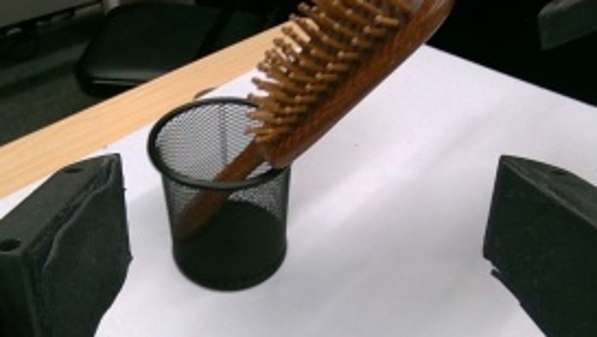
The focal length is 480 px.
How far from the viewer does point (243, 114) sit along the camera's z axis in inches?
12.75

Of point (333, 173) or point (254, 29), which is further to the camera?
point (254, 29)

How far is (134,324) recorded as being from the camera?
29.4 cm

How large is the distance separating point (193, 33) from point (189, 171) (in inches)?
33.19

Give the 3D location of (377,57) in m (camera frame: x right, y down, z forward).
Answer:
(0.033, -0.047, 0.207)

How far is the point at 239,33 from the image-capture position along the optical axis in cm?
111.8

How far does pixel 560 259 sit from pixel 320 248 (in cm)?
27.2

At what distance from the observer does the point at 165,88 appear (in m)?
0.546

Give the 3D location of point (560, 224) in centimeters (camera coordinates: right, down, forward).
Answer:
(4.6, 1.0, 8.4)

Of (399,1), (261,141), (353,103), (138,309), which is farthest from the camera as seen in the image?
(138,309)

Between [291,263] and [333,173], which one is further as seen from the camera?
[333,173]

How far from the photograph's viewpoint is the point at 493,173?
428mm

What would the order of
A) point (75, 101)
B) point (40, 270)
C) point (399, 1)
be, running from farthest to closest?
point (75, 101), point (399, 1), point (40, 270)

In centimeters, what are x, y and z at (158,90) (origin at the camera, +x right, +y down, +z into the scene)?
(-16.2, -8.9, 54.3)

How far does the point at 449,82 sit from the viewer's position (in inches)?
21.59

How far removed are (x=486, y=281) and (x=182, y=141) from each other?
231mm

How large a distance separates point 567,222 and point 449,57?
21.63 inches

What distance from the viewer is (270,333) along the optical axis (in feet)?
0.970

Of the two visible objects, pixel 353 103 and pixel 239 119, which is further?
pixel 239 119

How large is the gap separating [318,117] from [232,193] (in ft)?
0.224

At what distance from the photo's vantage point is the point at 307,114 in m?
0.233

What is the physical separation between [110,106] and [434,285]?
15.07 inches

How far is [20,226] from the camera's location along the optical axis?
2.80 inches
